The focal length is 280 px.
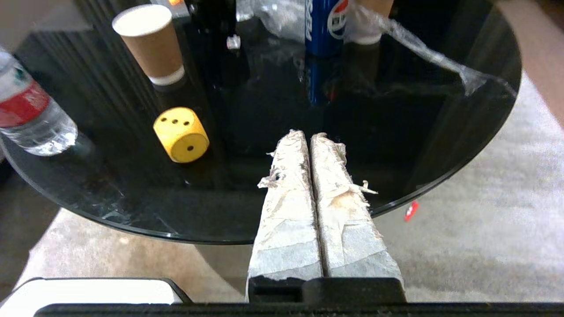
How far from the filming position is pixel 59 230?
0.791 m

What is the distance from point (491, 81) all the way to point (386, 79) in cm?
15.3

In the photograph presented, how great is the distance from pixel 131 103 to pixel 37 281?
0.343 meters

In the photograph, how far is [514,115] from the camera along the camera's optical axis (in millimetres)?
943

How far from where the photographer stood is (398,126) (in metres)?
0.376

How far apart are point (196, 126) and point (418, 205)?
66.7cm

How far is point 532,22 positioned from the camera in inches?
48.91

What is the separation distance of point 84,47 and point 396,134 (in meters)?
0.582

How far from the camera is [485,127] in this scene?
0.367 m

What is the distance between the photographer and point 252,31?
1.749 feet

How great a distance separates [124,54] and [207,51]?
0.158 meters

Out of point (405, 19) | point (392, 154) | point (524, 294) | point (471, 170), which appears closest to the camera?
point (392, 154)

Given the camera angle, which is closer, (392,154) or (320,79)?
(392,154)

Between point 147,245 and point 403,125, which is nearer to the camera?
point 403,125

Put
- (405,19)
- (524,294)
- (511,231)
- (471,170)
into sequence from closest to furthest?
(405,19) → (524,294) → (511,231) → (471,170)

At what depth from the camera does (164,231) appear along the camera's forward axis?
0.994ft

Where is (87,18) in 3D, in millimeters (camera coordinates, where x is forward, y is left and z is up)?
(609, 420, 308)

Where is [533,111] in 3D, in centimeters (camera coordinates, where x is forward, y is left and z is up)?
(94.2, -85.1, 16.3)

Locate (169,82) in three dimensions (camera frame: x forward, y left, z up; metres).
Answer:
(0.455, 0.180, 0.126)

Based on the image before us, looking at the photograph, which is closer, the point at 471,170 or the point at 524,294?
the point at 524,294

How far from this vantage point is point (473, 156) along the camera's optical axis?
34.2 cm

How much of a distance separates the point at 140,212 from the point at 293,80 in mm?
284

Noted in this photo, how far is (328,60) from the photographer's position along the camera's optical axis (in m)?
0.469
